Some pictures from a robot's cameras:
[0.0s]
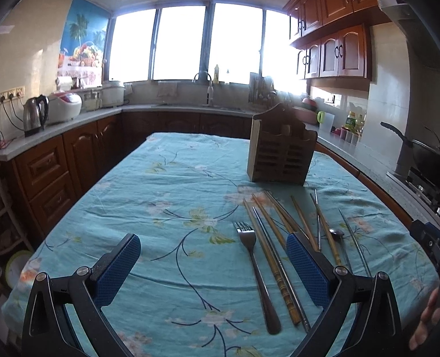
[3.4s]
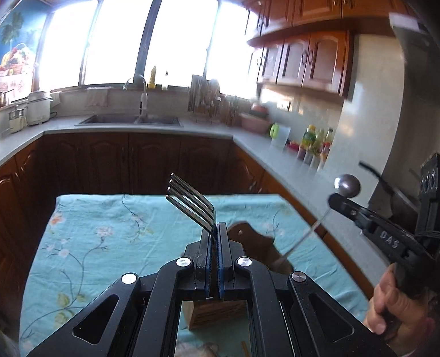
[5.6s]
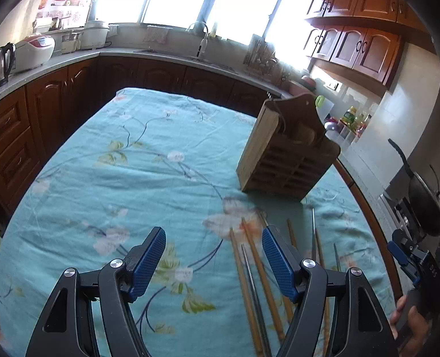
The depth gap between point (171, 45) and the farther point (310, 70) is 32.9 cm.
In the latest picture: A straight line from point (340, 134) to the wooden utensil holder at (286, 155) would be 103.2 cm long.
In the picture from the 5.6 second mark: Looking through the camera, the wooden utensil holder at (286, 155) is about 25.0 cm away.
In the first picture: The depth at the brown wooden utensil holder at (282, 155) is 37.1 cm.
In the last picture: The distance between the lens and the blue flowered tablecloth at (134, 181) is 22.9 cm.
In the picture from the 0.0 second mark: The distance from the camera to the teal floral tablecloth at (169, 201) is 29.1 cm.
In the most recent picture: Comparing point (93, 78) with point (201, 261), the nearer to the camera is point (201, 261).
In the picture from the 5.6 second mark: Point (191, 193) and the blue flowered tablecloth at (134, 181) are 8.3 cm apart.
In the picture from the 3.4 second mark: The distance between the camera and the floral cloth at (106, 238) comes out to 32.4 cm.
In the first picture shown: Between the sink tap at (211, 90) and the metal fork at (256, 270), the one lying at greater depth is the sink tap.
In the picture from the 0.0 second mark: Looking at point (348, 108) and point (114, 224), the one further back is point (348, 108).
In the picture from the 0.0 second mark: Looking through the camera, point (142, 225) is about 23.1 cm away.
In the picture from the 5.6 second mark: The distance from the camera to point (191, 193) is 25.3 cm.
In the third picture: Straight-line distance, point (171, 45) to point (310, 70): 155.1 cm.
